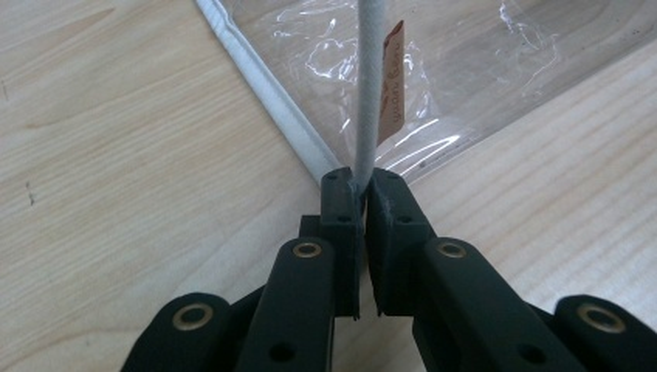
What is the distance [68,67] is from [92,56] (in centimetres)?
1.2

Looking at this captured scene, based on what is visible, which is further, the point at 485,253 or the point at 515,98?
the point at 515,98

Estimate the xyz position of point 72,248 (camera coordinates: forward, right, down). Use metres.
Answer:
(0.129, -0.099, 0.024)

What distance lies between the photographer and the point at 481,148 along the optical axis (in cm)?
12.3

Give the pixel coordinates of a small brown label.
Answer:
(394, 81)

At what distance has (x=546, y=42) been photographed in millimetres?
128

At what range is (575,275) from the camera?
103mm

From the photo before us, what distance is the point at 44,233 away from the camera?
133 mm

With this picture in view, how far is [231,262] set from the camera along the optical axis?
119mm

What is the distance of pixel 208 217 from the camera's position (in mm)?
126

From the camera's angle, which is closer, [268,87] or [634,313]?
[634,313]

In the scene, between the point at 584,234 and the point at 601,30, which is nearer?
the point at 584,234

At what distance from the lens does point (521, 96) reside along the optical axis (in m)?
0.129

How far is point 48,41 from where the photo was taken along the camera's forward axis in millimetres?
178

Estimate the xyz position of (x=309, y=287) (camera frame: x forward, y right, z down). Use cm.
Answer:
(6.0, -0.4, 1.8)

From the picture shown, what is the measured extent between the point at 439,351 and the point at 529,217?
6.9 centimetres

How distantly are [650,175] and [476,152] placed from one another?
0.055 m

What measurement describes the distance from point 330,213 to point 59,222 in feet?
0.397
